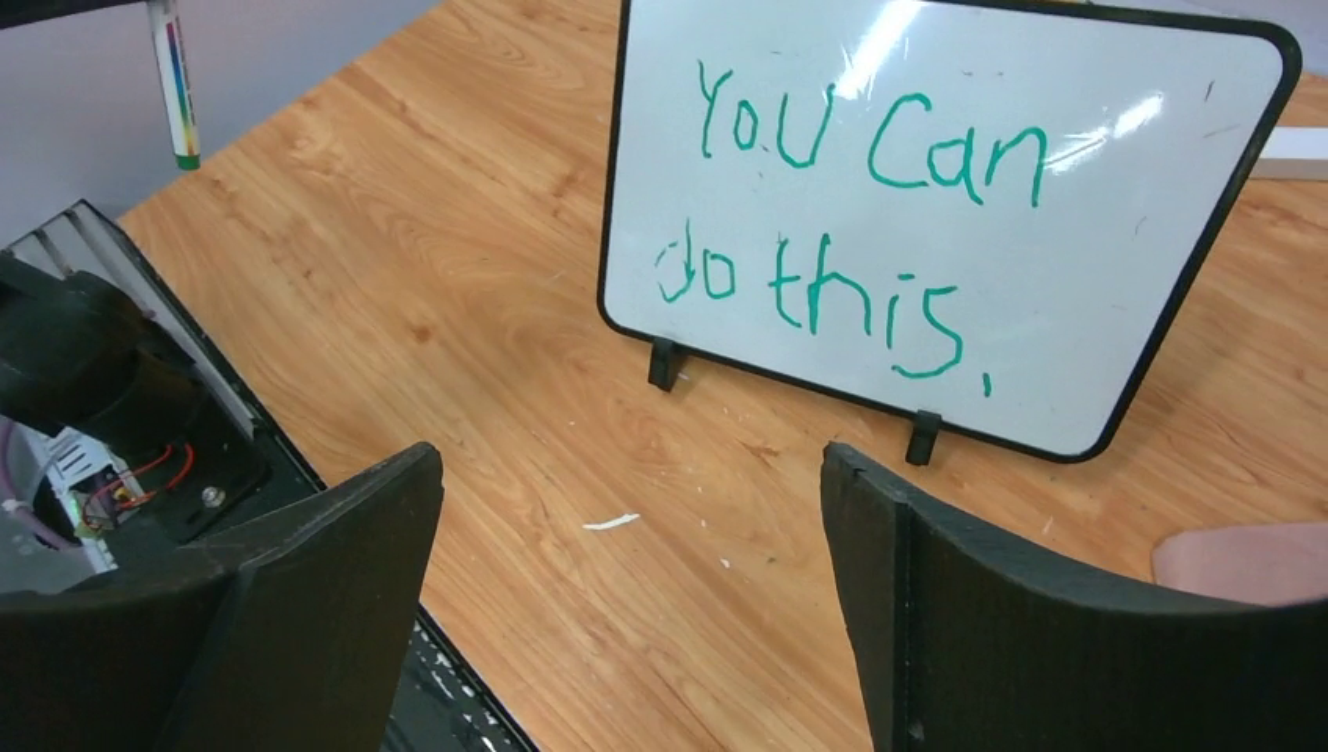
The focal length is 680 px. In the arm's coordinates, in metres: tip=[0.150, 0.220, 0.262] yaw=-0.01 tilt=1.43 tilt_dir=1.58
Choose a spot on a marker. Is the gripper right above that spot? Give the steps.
Marker: at (182, 101)
Where the gripper would land: (712, 656)
Offset right in the picture ≈ -0.202 m
Offset up in the picture ≈ 0.189 m
Picture right, in the arm's axes = (cos(yaw), sin(yaw)) = (cos(-0.01), sin(-0.01)) = (1.000, -0.010)
Picture up, in the arm's axes = (-sin(yaw), cos(yaw)) = (0.010, 1.000)
Move = offset right · picture right + offset up · picture up = -0.202 · (1.000, -0.010) + 0.189 · (0.010, 1.000) = (-0.200, 0.191) m
New position = tip + move = (0.150, 0.220) + (-0.200, 0.191) = (-0.050, 0.411) m
Distance to move = √((-0.200)² + 0.191²) = 0.277 m
Lined up (within 0.02 m)? 0.277 ≥ 0.02, so no
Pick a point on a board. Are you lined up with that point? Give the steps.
Board: at (924, 180)
Where the gripper would land: (712, 656)
Offset right in the picture ≈ 0.123 m
Offset up in the picture ≈ 0.193 m
Picture right, in the arm's axes = (cos(yaw), sin(yaw)) = (cos(-0.01), sin(-0.01)) = (1.000, -0.010)
Picture up, in the arm's axes = (-sin(yaw), cos(yaw)) = (0.010, 1.000)
Move = offset right · picture right + offset up · picture up = 0.123 · (1.000, -0.010) + 0.193 · (0.010, 1.000) = (0.125, 0.192) m
New position = tip + move = (0.150, 0.220) + (0.125, 0.192) = (0.275, 0.412) m
Distance to move = √(0.125² + 0.192²) = 0.229 m
Lined up (within 0.02 m)? 0.229 ≥ 0.02, so no
